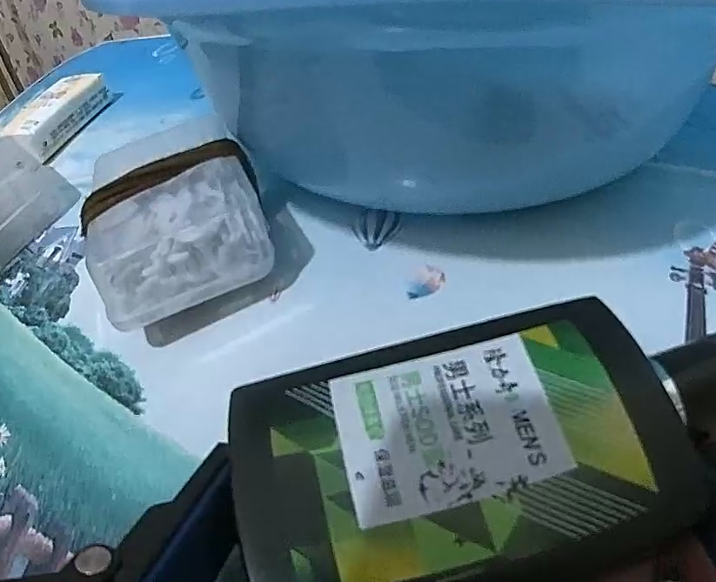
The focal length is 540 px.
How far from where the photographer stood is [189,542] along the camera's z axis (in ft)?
0.278

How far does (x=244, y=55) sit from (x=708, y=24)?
108 mm

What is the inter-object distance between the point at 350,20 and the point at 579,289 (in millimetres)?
96

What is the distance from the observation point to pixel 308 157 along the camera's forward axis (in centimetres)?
14.5

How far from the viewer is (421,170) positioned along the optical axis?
0.134 meters

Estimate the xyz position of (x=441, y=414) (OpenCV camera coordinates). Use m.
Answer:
(0.016, 0.024, 0.099)

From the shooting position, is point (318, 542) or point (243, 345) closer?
point (318, 542)

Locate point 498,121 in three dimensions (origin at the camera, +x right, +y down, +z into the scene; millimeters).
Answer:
(31, -39, 115)

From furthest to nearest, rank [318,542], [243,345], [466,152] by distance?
[243,345] > [466,152] > [318,542]

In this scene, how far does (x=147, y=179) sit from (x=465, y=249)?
0.100 metres

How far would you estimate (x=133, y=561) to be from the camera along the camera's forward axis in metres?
0.074

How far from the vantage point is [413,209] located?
154 millimetres

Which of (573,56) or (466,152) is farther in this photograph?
(466,152)

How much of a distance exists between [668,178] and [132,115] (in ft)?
0.857

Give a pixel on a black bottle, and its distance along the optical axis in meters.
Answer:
(464,474), 0.090 meters

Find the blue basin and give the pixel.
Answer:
[457, 55]

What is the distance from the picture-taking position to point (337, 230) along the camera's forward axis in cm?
17.2

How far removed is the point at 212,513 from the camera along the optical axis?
0.095 m

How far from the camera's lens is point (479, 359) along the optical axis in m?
0.105
